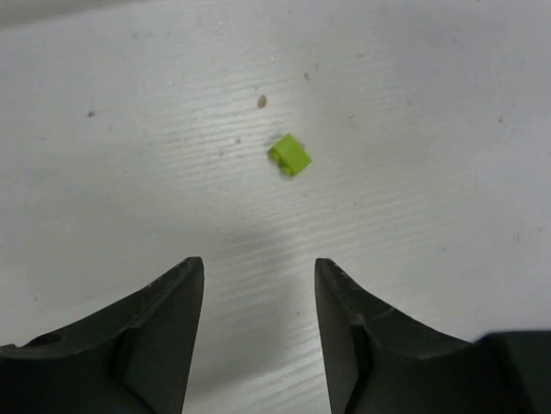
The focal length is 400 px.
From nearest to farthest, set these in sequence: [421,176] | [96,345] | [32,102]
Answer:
[96,345], [32,102], [421,176]

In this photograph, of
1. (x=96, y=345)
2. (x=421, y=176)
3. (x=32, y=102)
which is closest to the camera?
(x=96, y=345)

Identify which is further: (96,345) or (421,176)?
(421,176)

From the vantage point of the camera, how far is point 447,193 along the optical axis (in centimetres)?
19.3

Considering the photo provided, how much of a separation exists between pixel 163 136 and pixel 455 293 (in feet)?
0.496

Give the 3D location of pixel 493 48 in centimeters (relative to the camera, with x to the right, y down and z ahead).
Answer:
(11.2, -8.1, 20.6)

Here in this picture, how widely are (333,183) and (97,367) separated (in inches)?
5.28

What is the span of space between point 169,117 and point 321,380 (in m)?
0.129

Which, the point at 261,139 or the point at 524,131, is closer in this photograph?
the point at 261,139

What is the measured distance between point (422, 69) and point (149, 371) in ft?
0.589

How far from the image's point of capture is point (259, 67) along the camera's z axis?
0.178 metres

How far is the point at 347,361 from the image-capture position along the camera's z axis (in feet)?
0.286

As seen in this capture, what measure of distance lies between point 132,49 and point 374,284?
144mm

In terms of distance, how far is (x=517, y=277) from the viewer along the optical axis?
0.197 metres

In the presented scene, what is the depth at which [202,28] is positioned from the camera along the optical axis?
0.569ft

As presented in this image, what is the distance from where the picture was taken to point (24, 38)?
15.8cm

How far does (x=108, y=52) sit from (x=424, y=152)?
146mm

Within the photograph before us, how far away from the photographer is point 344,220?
0.590 feet

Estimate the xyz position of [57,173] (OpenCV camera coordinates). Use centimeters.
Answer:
(-8.4, -1.3, 15.6)

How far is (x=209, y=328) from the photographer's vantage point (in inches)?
6.42

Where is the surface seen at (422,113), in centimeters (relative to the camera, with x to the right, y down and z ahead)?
(7.1, -4.5, 19.3)

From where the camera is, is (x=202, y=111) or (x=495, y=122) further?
(x=495, y=122)

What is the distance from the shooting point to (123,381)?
73 mm
